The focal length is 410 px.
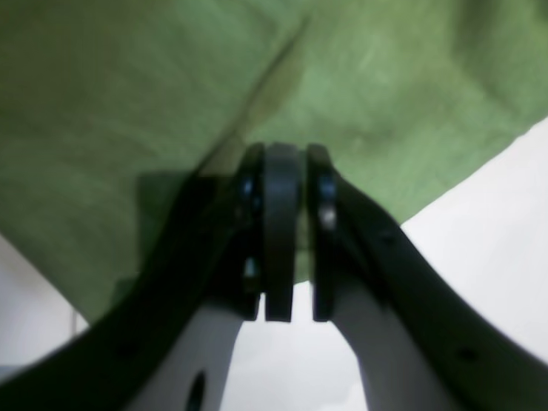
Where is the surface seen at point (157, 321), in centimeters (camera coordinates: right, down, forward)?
(-1.8, 1.8, 6.4)

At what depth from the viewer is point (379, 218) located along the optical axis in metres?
0.089

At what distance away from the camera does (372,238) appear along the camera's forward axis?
82mm

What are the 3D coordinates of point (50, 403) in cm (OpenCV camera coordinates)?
(-2.6, 2.3, 4.8)

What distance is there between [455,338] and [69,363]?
0.054 metres

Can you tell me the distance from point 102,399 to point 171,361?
0.036 feet

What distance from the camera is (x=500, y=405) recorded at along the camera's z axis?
0.153 feet

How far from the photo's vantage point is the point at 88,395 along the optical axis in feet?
0.163

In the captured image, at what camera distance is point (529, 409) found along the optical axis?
46 millimetres

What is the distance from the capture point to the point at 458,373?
0.170ft

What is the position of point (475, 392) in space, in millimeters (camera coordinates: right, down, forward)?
(25, 23, 49)

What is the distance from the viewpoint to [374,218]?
0.089 metres

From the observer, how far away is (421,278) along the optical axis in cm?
7.1

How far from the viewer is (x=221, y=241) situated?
0.084 meters
